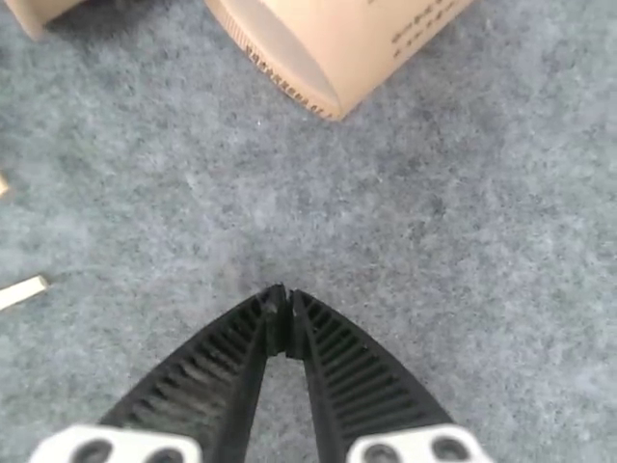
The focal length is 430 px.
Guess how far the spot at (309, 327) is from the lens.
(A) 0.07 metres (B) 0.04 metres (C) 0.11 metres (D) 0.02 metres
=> C
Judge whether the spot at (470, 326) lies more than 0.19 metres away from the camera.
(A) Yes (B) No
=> B
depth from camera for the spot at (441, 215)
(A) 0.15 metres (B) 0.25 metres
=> A
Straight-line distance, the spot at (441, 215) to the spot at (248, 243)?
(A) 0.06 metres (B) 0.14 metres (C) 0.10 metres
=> A
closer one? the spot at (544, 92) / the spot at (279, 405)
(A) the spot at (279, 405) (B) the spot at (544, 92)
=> A
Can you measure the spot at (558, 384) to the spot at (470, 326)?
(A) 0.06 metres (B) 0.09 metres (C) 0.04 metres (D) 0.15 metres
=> C
